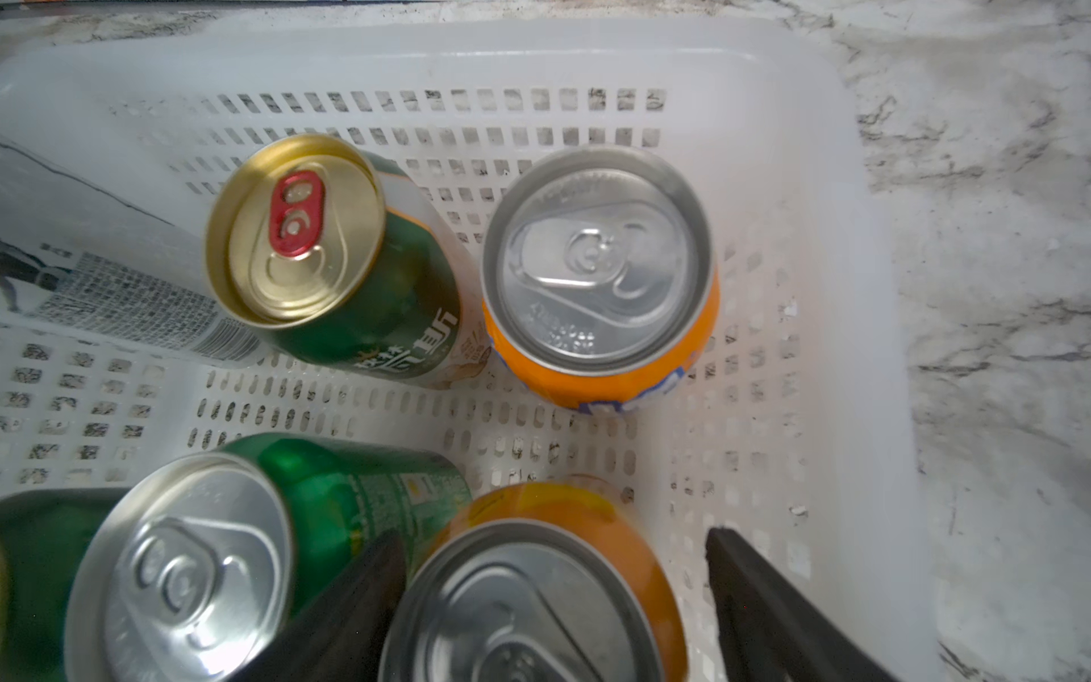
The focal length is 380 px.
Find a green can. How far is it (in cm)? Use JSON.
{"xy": [338, 263], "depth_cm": 9.6}
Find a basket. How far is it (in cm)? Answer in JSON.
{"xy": [774, 448], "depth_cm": 10.7}
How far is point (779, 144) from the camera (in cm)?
11.7
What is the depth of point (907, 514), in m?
0.078
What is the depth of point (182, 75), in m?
0.152
